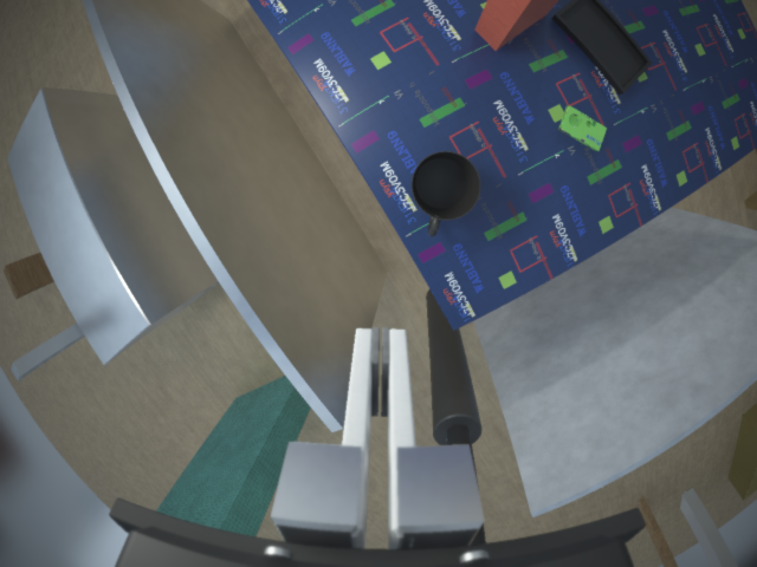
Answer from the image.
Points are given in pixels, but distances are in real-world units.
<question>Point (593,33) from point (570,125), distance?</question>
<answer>6.5 inches.</answer>
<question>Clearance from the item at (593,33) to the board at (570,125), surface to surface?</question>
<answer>2.6 inches.</answer>
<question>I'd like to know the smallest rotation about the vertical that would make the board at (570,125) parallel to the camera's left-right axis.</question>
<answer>20°.</answer>
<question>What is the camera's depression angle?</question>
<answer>71°.</answer>
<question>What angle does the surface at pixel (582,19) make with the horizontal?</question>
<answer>0°.</answer>
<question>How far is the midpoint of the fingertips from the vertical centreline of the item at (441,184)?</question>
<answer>2.5 inches.</answer>
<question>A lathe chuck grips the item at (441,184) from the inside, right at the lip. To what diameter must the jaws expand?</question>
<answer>3.1 inches.</answer>
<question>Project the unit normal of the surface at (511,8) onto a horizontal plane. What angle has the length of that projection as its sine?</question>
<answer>90°.</answer>
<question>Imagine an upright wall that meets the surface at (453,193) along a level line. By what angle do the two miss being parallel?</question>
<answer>90°.</answer>
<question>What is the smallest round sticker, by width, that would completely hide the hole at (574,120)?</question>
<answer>0.8 inches.</answer>
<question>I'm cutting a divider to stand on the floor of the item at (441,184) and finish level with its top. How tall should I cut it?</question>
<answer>3.1 inches.</answer>
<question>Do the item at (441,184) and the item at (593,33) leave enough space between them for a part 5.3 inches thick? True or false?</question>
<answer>True.</answer>
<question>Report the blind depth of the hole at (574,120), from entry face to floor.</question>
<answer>0.3 inches.</answer>
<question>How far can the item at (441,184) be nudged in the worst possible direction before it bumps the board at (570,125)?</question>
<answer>6.2 inches.</answer>
